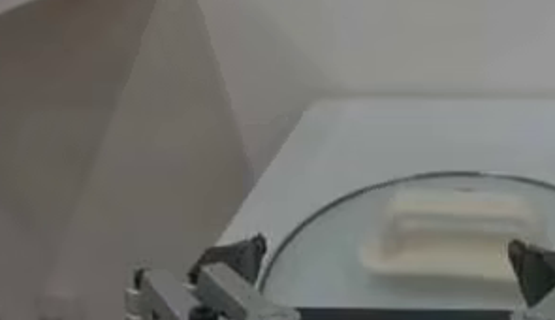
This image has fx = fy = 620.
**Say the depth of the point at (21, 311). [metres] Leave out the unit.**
1.206

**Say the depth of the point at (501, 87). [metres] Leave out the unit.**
0.674

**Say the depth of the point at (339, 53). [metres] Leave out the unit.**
0.731

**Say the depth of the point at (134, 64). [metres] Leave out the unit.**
0.848

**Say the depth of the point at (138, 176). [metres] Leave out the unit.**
0.944

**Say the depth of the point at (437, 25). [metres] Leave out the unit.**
0.670

